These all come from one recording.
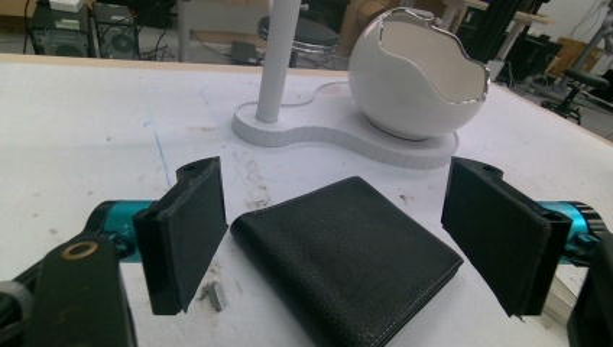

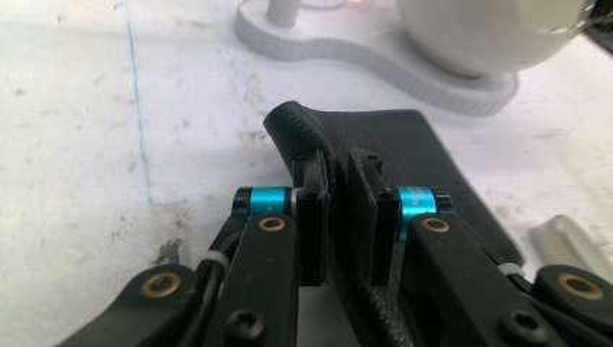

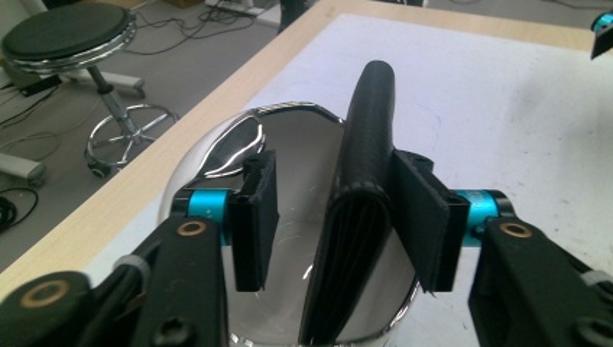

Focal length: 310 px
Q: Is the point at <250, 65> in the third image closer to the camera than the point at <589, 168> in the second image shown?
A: no
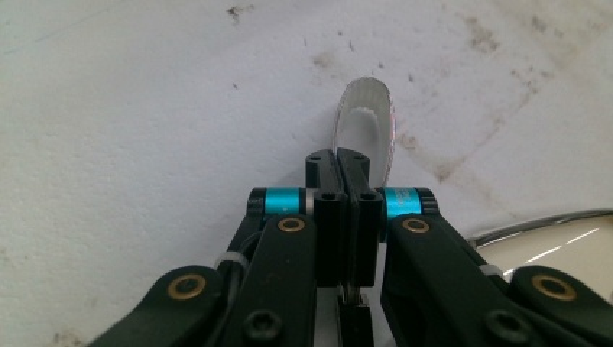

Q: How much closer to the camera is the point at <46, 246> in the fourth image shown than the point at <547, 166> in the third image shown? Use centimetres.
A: 16.8
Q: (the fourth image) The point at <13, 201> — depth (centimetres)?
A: 11.1
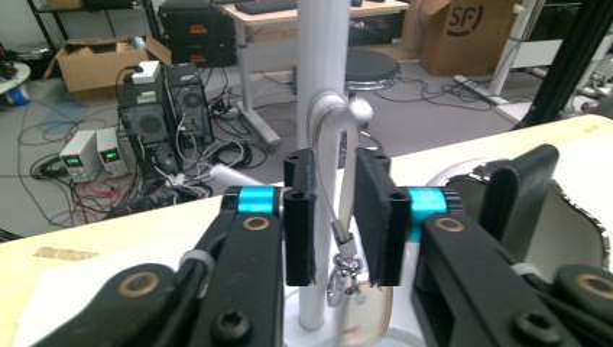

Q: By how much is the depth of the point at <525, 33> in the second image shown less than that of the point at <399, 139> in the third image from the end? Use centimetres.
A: 11.6
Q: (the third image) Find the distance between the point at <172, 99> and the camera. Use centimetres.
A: 147.9
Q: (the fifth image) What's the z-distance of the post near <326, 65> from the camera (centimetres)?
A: 14.7
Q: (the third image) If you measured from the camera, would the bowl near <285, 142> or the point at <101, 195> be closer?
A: bowl near <285, 142>
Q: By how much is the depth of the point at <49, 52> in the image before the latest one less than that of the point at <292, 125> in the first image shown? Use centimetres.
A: 14.5
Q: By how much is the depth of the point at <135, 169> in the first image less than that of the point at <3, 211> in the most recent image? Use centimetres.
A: 105.7
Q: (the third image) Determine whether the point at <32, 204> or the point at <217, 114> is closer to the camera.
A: point at <217, 114>
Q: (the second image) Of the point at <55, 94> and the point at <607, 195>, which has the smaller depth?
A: point at <55, 94>
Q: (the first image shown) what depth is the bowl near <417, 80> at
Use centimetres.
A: 25.4
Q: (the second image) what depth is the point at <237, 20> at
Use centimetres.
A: 20.5
